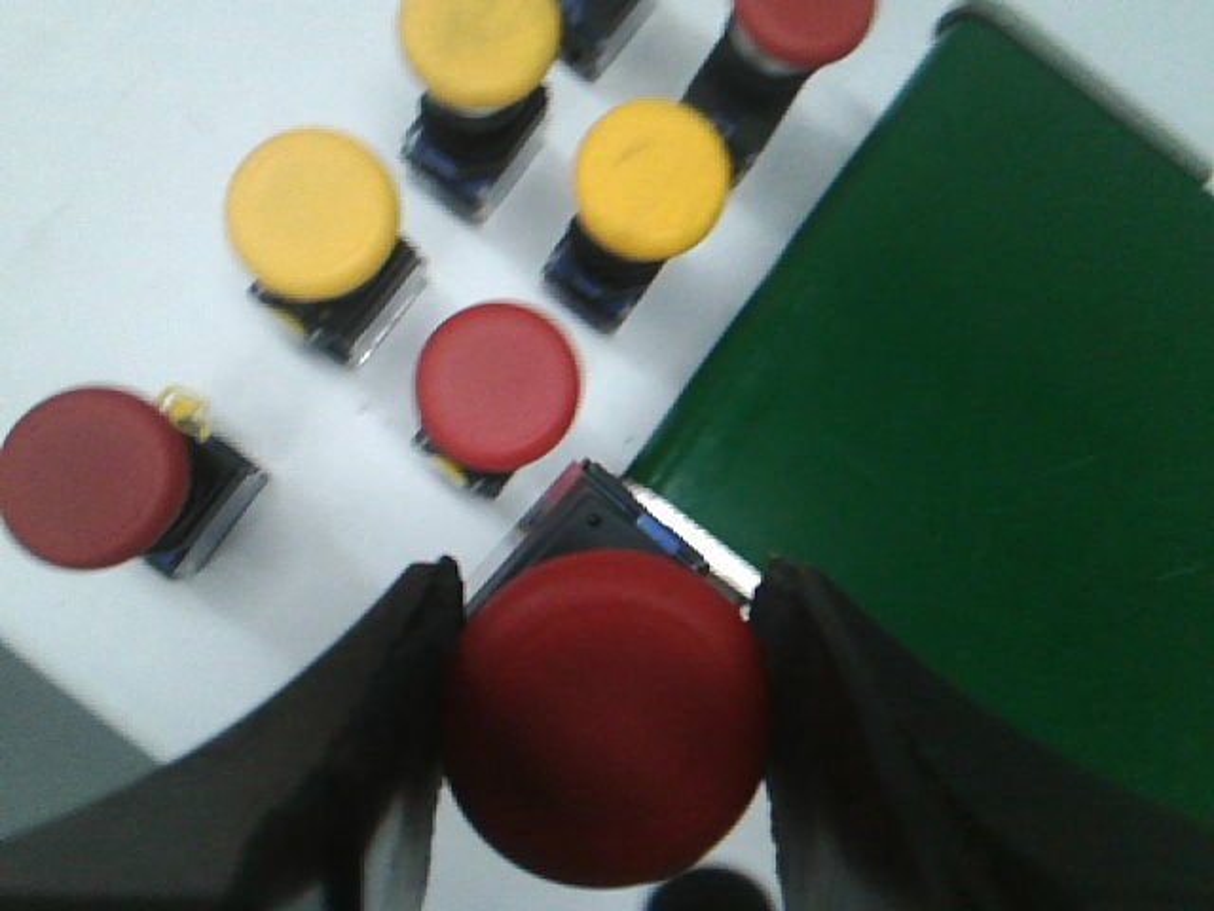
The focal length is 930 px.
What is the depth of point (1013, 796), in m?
0.069
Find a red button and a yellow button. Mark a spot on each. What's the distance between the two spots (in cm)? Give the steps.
Red button: at (95, 465), depth ≈ 19.8 cm
Yellow button: at (313, 204), depth ≈ 21.2 cm
Difference in the image plane ≈ 7.2 cm
Depth difference = 21.2 - 19.8 = 1.4 cm
Straight-line distance = sqrt(difference in the image plane^2 + depth difference^2) = sqrt(7.2^2 + 1.4^2) = 7.3 cm
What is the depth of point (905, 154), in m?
0.238
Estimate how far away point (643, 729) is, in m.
0.110
